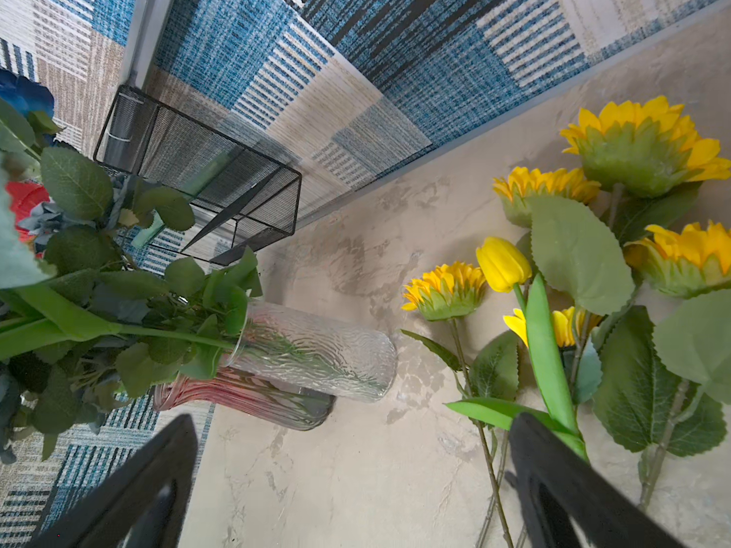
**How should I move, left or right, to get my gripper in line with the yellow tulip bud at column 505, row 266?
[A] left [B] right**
[B]

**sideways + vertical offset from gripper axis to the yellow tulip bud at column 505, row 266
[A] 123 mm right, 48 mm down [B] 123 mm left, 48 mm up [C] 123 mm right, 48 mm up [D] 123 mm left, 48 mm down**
[A]

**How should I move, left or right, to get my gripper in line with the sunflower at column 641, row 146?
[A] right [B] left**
[A]

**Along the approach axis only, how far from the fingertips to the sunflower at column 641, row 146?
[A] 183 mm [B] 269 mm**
[A]

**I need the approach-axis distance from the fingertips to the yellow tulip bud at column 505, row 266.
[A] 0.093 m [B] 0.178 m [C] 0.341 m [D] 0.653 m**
[B]

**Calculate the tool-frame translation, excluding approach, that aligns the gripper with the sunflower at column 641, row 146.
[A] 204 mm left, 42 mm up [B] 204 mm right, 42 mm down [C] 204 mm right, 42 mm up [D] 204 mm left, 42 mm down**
[C]

